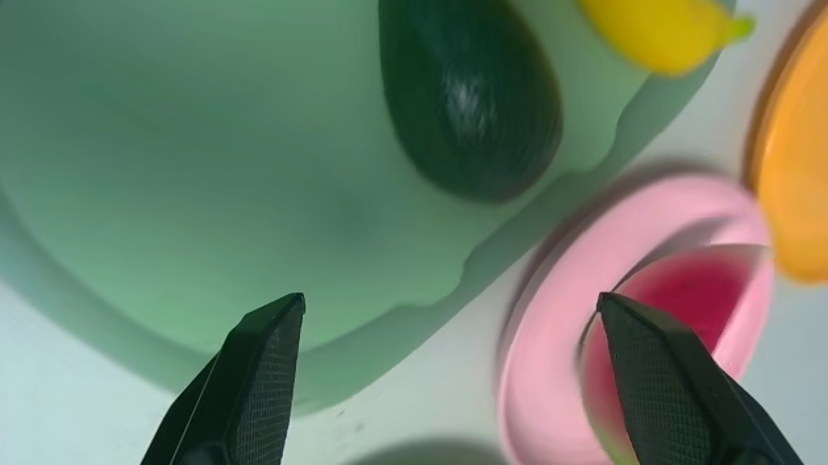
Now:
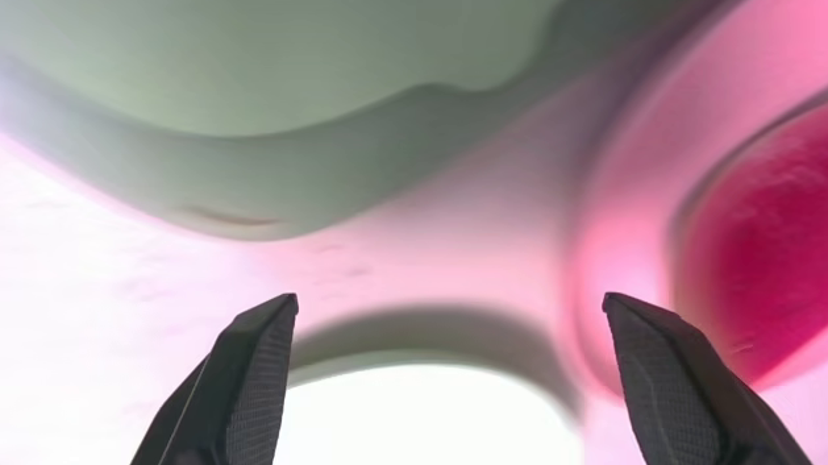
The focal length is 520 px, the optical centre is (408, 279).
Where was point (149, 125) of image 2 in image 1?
[189, 349]
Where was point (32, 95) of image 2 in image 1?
[107, 341]
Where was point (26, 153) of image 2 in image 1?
[96, 380]
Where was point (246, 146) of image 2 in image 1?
hidden
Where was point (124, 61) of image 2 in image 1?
[177, 311]
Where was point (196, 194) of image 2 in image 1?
hidden
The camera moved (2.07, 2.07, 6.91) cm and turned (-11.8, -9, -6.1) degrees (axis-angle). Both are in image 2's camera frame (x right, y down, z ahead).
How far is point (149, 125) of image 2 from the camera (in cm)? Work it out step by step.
Same point in image 1: (189, 349)
Lens distortion: small
Corrected for the turn = (189, 349) rotated by (11.8, 9, 6.1) degrees = (280, 222)
Shift in x = 280 − 149 = 131 px
Pixels from centre = 280 − 408 = -128 px
Depth = (focal length × move right − pixels from centre × move ahead) / shift = (520 × 2.07 − (-128) × 6.91) / 131 = (1076.4 − (-884.48)) / 131 = 1960.88 / 131 = 15.0 cm
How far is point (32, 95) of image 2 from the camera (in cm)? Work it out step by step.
Same point in image 1: (107, 341)
Lens distortion: small
Corrected for the turn = (107, 341) rotated by (11.8, 9, 6.1) degrees = (208, 207)
Shift in x = 208 − 32 = 176 px
Pixels from centre = 208 − 408 = -200 px
Depth = (focal length × move right − pixels from centre × move ahead) / shift = (520 × 2.07 − (-200) × 6.91) / 176 = (1076.4 − (-1382)) / 176 = 2458.4 / 176 = 14.0 cm
